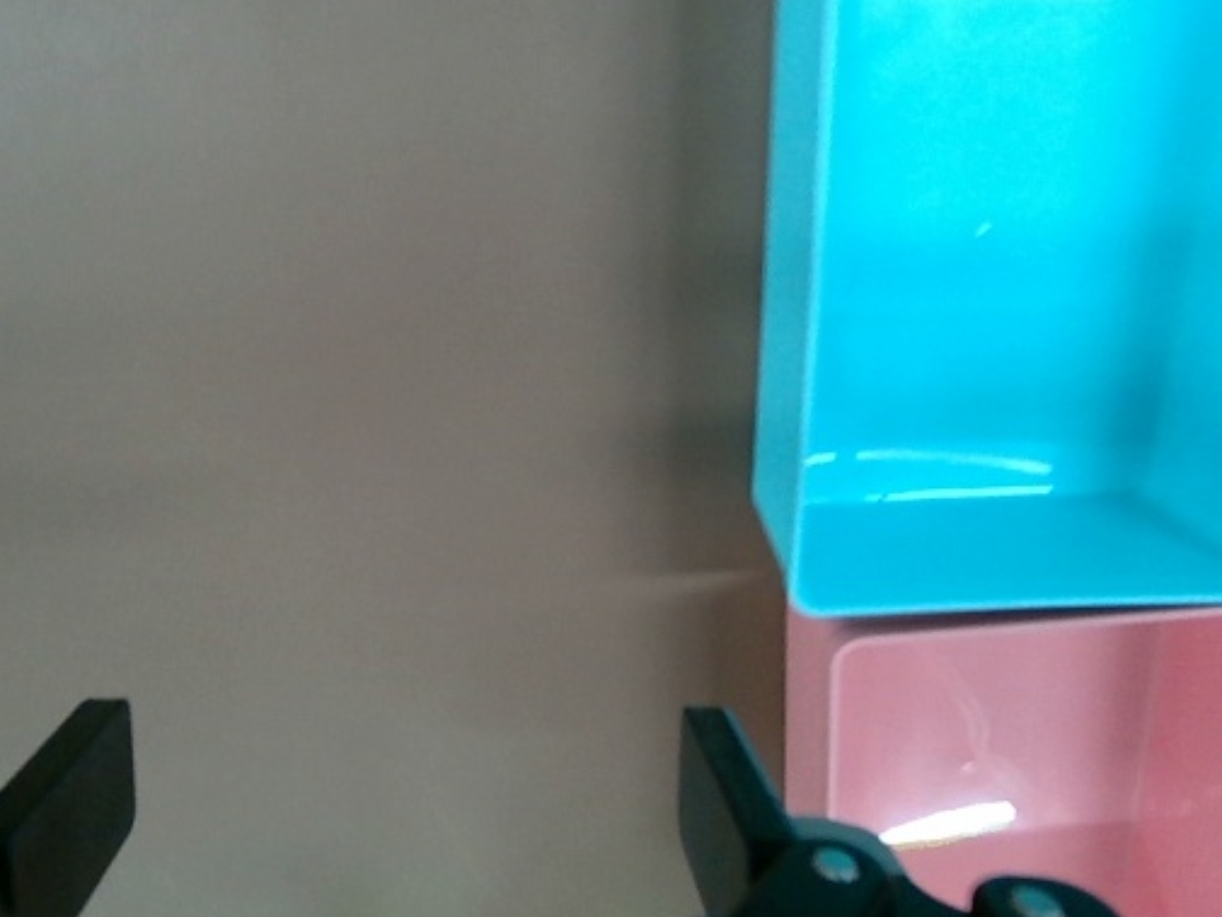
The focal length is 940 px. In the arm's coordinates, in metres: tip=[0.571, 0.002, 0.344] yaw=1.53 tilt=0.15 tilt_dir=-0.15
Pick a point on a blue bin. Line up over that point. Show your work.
Blue bin: at (799, 238)
Spot straight below the gripper: (460, 334)
Error right in the picture ≈ 0.150 m
Error up in the picture ≈ 0.055 m
Picture right, in the arm's axes = (cos(yaw), sin(yaw)) = (cos(1.53), sin(1.53)) = (0.041, 0.999)
Picture up, in the arm's axes = (-sin(yaw), cos(yaw)) = (-0.999, 0.041)
Move = error right × picture right + error up × picture up = 0.150 × (0.041, 0.999) + 0.055 × (-0.999, 0.041) = (-0.049, 0.152) m
New position = tip + move = (0.571, 0.002) + (-0.049, 0.152) = (0.522, 0.154) m
Length of the move = √((-0.049)² + 0.152²) = 0.160 m
Lined up before moving (within 0.02 m)? 0.160 ≥ 0.02, so no
